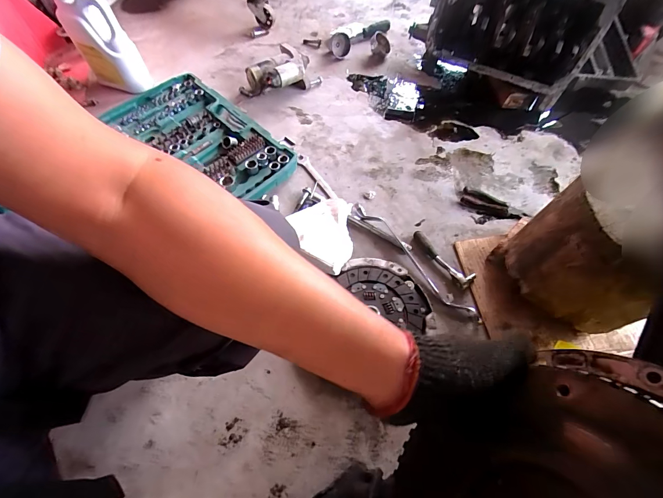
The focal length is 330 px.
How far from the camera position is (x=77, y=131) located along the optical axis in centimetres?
19.1

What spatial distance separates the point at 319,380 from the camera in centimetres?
58.6

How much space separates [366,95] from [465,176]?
392 millimetres

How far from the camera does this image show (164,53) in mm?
1097

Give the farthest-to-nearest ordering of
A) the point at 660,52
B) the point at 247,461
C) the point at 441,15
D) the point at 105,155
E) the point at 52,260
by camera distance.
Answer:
the point at 660,52 → the point at 441,15 → the point at 247,461 → the point at 52,260 → the point at 105,155

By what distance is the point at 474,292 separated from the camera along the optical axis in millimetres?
661

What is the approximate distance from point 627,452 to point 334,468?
0.420m

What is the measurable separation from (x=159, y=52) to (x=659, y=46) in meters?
1.538

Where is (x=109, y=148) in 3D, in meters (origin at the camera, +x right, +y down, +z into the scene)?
(-0.140, -0.063, 0.209)

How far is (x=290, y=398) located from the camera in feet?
1.854

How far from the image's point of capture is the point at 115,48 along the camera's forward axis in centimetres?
84.7

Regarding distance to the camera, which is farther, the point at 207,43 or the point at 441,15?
the point at 207,43

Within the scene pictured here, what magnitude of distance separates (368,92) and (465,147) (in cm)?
33.1

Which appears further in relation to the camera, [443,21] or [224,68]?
[224,68]

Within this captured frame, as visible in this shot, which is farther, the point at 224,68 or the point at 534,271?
the point at 224,68

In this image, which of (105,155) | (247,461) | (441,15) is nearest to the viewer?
(105,155)

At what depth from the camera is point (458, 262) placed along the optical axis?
0.702 metres

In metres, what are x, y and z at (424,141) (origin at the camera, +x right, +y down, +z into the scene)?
(0.249, -0.289, 0.885)

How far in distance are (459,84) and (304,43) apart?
1.699 feet

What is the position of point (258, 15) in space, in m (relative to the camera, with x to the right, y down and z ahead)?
(-0.238, -0.767, 1.087)

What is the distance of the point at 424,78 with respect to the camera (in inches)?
41.03

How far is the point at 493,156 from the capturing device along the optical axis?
86.1cm

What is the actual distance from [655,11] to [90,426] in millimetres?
1911
